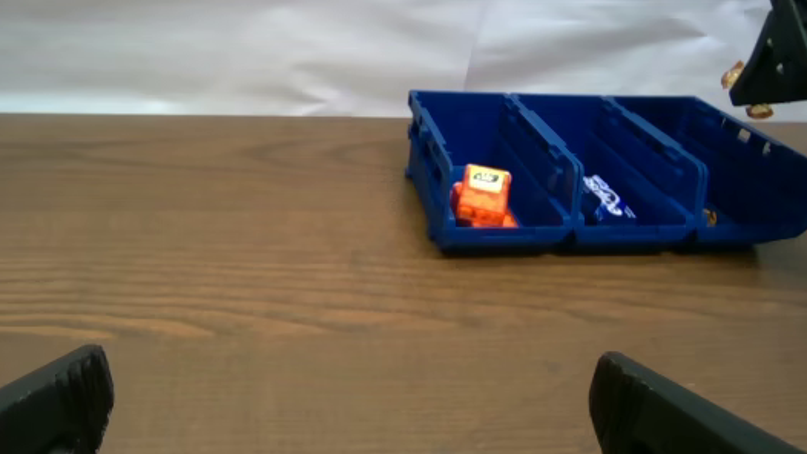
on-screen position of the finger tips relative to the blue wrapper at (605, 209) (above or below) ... below
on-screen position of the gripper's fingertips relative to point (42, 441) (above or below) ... above
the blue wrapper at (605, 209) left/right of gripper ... right
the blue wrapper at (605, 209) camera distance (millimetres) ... 402
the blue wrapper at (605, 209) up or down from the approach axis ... down
